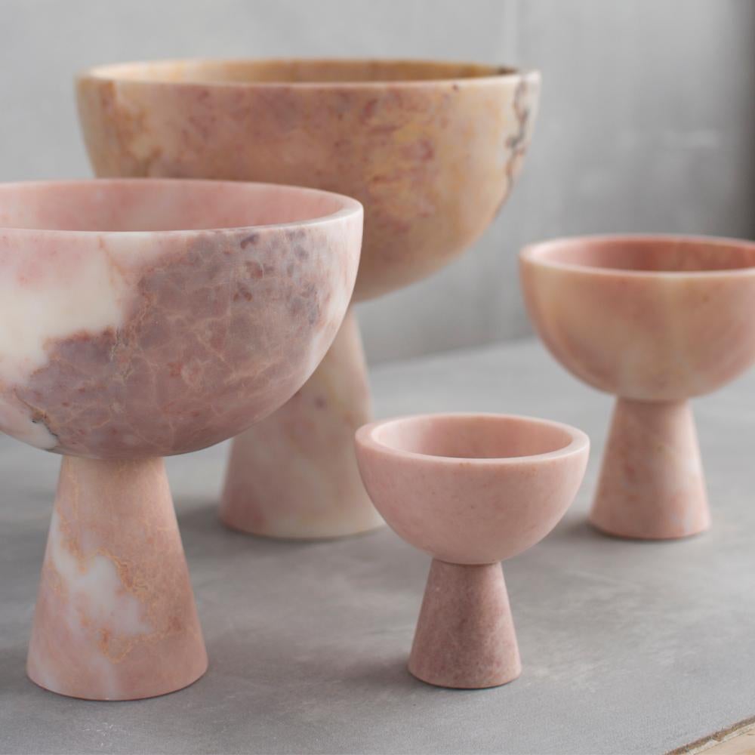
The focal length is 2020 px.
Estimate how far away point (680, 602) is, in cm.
99.3
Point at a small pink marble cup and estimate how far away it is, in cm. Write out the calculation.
Location: (469, 525)
Endpoints: (462, 688), (476, 414)
Span in pixels = √((476 − 462)² + (688 − 414)²) = 274 px
Actual span ≈ 12.2 cm
Depth = focal length × actual span ÷ span in pixels = 2020 × 12.2 ÷ 274 = 89.9 cm
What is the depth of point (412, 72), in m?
1.209
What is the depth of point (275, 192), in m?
0.962
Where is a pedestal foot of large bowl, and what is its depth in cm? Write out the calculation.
Location: (115, 588)
Endpoints: (111, 461), (118, 699)
Span in pixels = √((118 − 111)² + (699 − 461)²) = 238 px
Actual span ≈ 10.5 cm
Depth = focal length × actual span ÷ span in pixels = 2020 × 10.5 ÷ 238 = 89.1 cm
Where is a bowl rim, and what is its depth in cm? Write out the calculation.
Location: (377, 83)
Endpoints: (78, 75), (539, 75)
Span in pixels = 539 − 78 = 461 px
Actual span ≈ 25.1 cm
Depth = focal length × actual span ÷ span in pixels = 2020 × 25.1 ÷ 461 = 110.0 cm
